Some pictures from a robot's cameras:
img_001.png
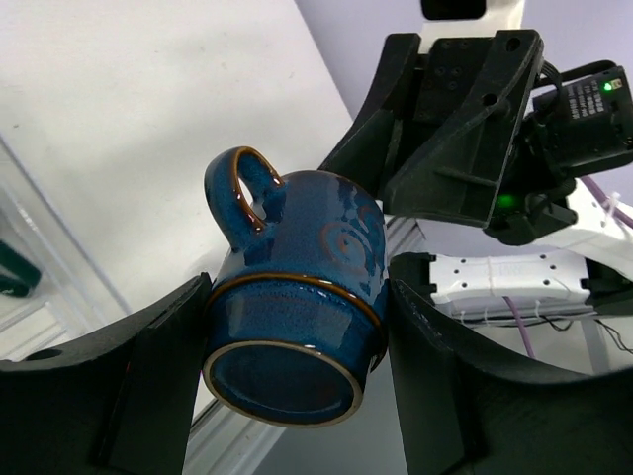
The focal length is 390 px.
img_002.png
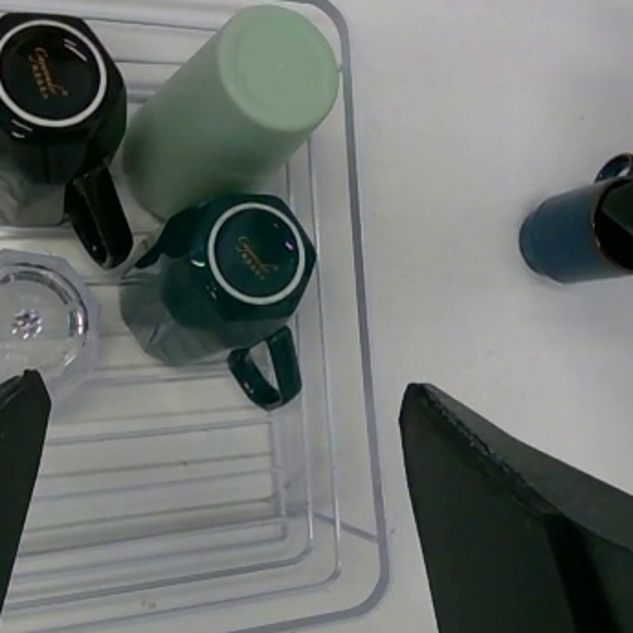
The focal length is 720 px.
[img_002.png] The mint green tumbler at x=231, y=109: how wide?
68 millimeters
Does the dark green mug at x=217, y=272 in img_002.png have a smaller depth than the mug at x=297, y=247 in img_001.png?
nope
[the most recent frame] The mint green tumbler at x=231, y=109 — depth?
317 millimeters
